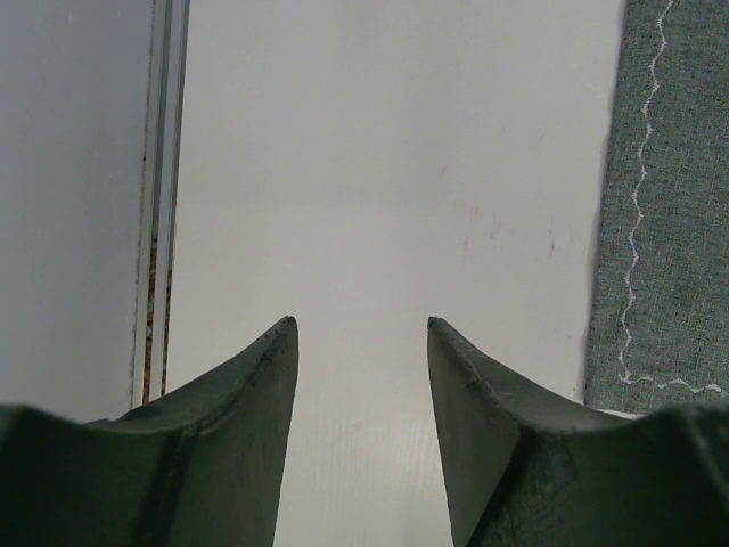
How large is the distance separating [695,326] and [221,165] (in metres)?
0.302

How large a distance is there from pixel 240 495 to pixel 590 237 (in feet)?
0.767

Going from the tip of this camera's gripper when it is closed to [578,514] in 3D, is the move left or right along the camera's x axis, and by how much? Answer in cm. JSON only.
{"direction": "right", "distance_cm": 2.7}

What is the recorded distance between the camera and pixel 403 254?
0.274 meters

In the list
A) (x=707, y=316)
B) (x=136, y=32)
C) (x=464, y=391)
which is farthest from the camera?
(x=136, y=32)

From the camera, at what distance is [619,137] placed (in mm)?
244

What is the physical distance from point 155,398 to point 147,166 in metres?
0.187

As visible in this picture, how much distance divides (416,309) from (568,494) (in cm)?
22.1

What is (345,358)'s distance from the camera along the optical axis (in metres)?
0.286

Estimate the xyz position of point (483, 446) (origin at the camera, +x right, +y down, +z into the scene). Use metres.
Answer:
(0.021, 0.031, 0.079)

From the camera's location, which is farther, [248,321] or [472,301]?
[248,321]

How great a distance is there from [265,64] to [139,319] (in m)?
0.229

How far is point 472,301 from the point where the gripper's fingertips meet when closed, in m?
0.134

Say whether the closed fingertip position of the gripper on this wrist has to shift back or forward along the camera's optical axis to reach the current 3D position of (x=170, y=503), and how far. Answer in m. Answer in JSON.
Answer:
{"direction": "back", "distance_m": 0.091}

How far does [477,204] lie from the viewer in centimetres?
26.3

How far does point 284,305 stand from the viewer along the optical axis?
29.4 centimetres

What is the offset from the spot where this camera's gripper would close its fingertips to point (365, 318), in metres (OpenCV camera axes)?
(0.001, 0.009, 0.132)

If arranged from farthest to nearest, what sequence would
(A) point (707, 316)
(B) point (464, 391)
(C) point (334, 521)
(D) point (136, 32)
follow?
(D) point (136, 32) → (C) point (334, 521) → (A) point (707, 316) → (B) point (464, 391)

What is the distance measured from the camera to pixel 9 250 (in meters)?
0.266

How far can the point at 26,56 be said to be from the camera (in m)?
0.263

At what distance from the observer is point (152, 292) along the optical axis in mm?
361

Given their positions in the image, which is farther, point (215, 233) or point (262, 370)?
point (215, 233)

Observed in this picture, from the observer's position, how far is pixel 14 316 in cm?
27.4

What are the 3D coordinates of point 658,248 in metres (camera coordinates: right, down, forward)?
(0.161, -0.014, 0.242)

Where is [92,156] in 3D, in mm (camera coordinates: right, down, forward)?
(-198, -85, 315)

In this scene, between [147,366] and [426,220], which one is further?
[147,366]

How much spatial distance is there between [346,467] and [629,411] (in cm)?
17.4
